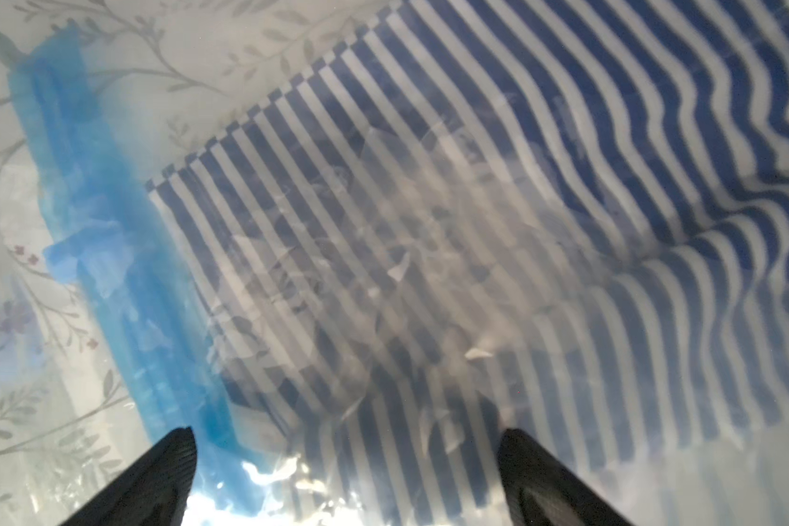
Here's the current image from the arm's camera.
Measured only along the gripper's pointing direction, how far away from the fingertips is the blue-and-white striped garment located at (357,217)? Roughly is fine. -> 5 cm
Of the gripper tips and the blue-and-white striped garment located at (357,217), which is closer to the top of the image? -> The blue-and-white striped garment located at (357,217)
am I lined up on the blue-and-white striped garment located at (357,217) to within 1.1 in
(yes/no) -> No
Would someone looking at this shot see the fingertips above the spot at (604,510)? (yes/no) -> Yes
